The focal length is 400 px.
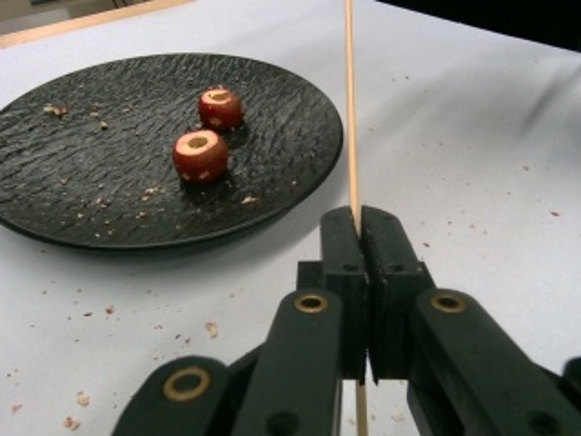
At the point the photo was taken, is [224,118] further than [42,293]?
Yes

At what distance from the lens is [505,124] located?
29.9cm

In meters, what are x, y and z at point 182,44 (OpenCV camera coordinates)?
(-0.105, -0.169, 0.391)

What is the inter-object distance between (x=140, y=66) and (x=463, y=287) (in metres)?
0.275

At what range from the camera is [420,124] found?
29.7cm

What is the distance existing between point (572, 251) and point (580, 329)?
0.170 feet

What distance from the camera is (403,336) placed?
2.82 inches

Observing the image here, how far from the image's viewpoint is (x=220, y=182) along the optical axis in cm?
22.4

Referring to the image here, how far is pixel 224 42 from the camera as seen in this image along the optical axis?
398mm

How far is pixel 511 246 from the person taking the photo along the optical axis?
205 mm

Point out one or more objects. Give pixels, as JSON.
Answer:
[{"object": "skewer", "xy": [351, 109]}]

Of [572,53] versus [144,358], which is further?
[572,53]

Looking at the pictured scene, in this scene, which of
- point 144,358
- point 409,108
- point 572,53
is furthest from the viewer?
point 572,53

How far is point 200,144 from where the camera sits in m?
0.227

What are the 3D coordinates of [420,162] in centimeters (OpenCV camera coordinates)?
(8.8, -3.7, 26.0)

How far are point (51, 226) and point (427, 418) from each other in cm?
17.9

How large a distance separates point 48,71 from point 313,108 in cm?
23.4

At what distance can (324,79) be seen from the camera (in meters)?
0.347
